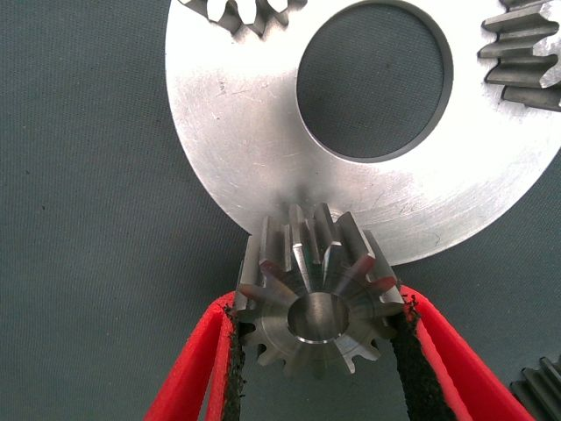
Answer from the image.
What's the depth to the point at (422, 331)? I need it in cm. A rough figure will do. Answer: Maybe 7 cm.
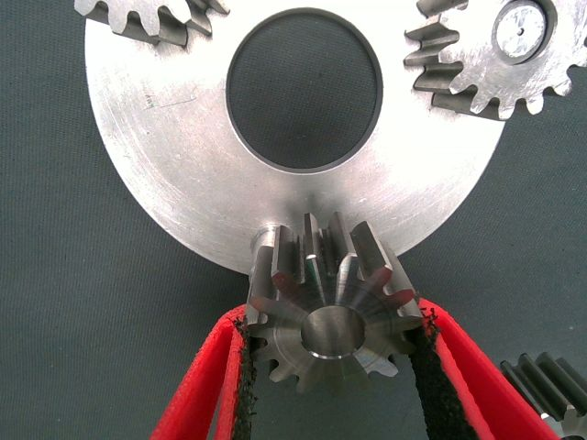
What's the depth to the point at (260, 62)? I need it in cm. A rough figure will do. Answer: Maybe 11 cm.
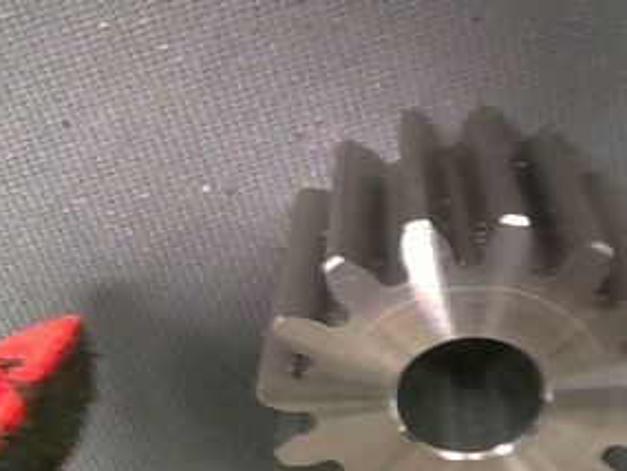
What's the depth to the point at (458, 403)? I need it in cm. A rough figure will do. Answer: Maybe 9 cm.
